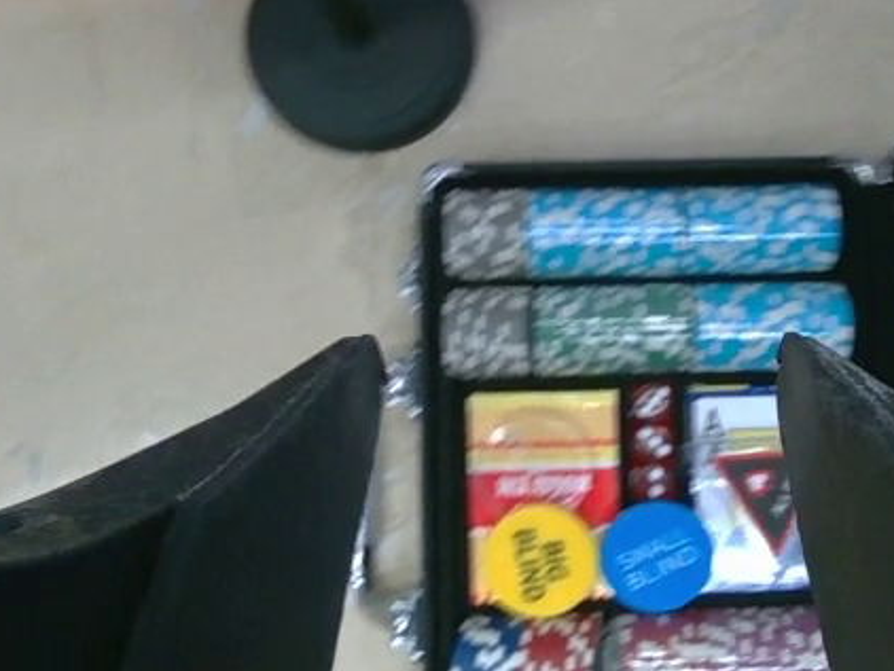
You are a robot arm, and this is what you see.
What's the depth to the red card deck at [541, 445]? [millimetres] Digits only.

406

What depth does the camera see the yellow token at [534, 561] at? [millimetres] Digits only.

396

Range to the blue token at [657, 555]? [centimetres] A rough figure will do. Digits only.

40

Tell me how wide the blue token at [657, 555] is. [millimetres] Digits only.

48

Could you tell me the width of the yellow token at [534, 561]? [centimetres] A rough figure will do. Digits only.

5

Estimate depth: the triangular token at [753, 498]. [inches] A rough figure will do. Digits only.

16

